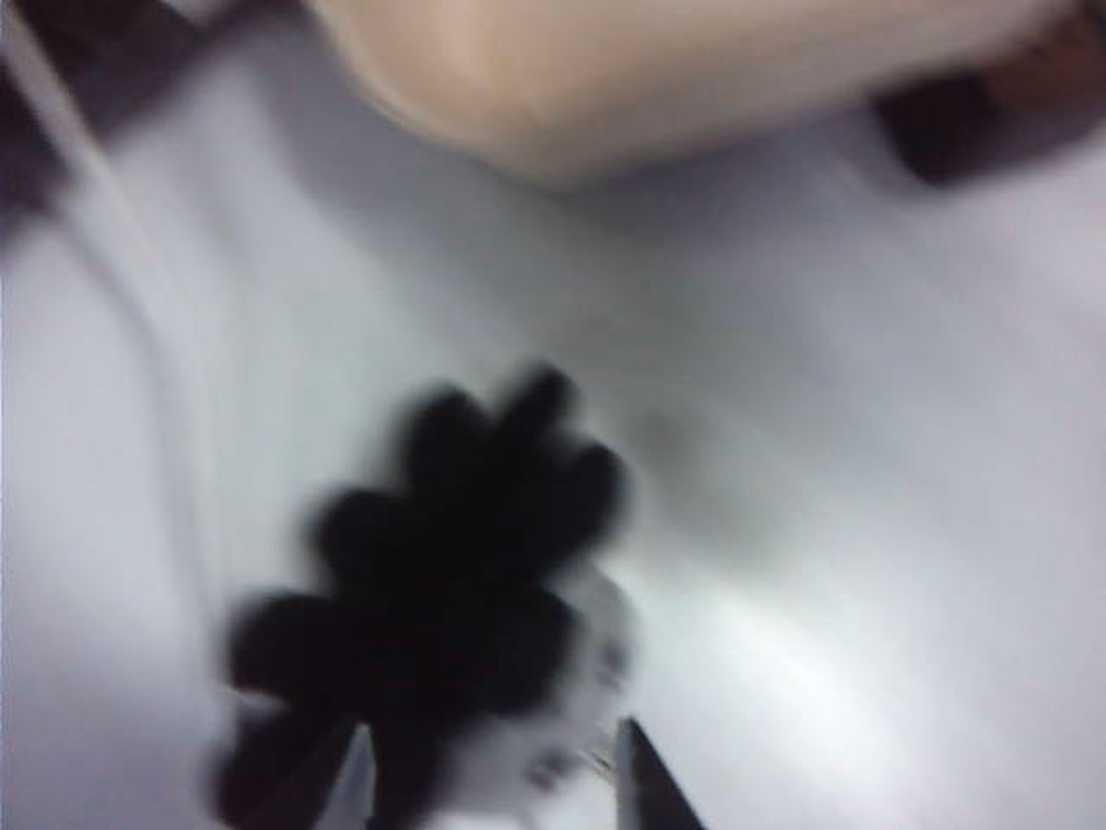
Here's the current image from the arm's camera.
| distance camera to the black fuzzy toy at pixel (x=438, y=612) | 13.4 cm |
